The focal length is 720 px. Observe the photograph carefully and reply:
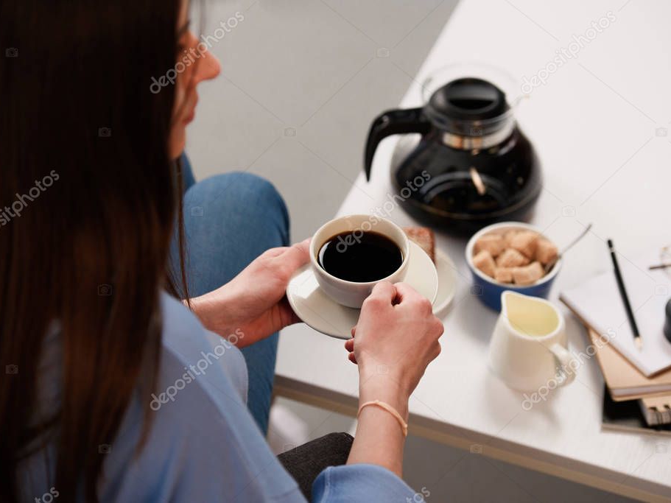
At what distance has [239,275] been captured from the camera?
948 mm

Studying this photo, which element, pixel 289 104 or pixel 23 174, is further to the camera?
pixel 289 104

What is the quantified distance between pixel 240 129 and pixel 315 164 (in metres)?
0.29

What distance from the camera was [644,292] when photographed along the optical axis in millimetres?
1032

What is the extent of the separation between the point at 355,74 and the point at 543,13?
895 millimetres

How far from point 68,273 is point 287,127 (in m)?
1.71

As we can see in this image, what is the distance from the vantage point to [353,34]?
245 centimetres

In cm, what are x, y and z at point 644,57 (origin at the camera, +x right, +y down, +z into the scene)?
(60, -38, 139)

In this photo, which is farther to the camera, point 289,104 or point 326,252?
point 289,104

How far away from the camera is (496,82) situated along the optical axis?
4.00 ft

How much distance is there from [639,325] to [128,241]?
74 cm

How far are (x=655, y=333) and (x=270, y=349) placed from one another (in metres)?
0.54

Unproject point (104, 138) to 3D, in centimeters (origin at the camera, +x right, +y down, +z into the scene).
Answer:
(-17, -8, 52)

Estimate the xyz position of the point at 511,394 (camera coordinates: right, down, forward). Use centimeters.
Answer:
(24, 19, 97)

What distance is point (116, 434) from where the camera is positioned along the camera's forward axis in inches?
22.2

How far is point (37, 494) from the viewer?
62 cm

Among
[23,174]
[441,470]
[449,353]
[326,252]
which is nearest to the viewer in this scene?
[23,174]

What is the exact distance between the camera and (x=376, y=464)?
2.38ft

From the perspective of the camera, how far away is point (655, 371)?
93cm

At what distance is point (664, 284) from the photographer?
1.04 metres

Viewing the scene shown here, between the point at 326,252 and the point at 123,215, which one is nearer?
the point at 123,215

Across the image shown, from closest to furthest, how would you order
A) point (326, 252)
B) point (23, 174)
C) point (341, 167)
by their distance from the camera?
point (23, 174)
point (326, 252)
point (341, 167)

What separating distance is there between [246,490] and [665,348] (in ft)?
2.07
